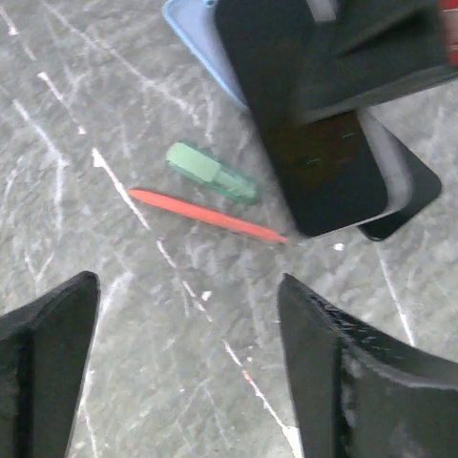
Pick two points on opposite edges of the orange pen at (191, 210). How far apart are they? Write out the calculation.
Actual size ~ 14.2 cm
Edge pixels: (128, 191), (286, 241)
Apparent size = sqrt((286 - 128)**2 + (241 - 191)**2) = 166 px
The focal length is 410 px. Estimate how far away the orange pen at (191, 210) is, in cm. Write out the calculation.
Distance = focal length * actual size / apparent size = 410 * 14.2 / 166 = 35.1 cm
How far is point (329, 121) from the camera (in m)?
0.190
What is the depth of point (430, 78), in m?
0.141
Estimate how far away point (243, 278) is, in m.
0.334
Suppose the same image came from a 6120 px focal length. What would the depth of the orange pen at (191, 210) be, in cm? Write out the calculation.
Distance = focal length * actual size / apparent size = 6120 * 14.2 / 166 = 523.5 cm
